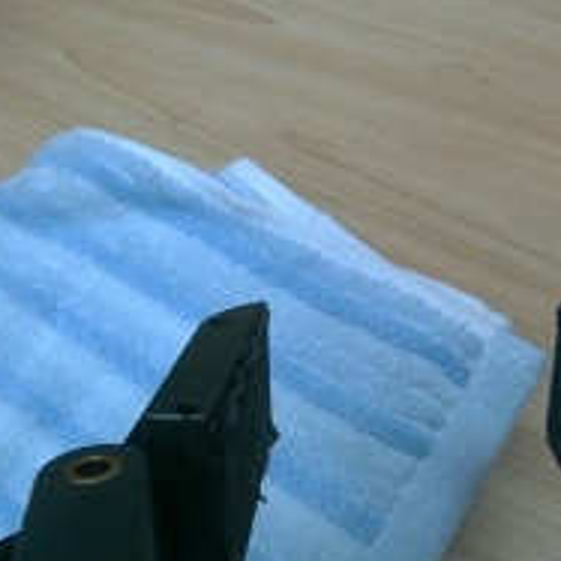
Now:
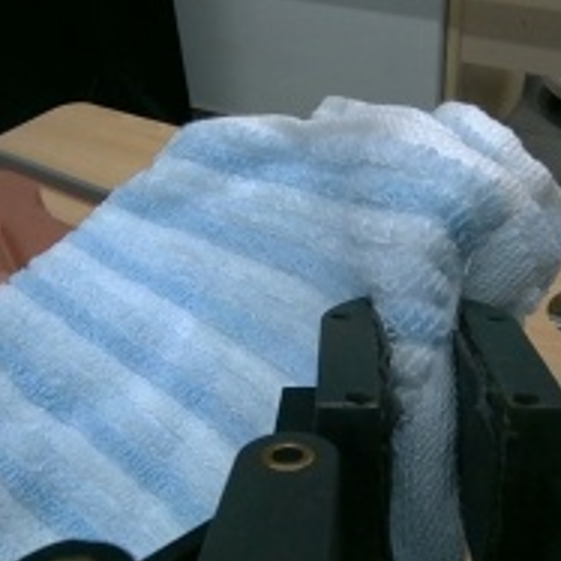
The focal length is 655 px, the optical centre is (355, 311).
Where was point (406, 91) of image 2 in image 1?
out of view
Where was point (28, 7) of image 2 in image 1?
out of view
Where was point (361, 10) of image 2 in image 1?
out of view
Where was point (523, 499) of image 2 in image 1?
on the gripper
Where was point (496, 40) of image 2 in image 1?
out of view
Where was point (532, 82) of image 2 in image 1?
out of view
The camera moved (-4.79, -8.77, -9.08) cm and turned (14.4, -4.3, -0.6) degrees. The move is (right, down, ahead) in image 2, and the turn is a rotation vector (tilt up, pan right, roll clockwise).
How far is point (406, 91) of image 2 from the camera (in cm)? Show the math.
In image 1: out of view, so can't triangulate
Estimated depth: about 147.6 cm
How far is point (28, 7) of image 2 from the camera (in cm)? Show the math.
In image 1: out of view, so can't triangulate
Estimated depth: about 133.9 cm
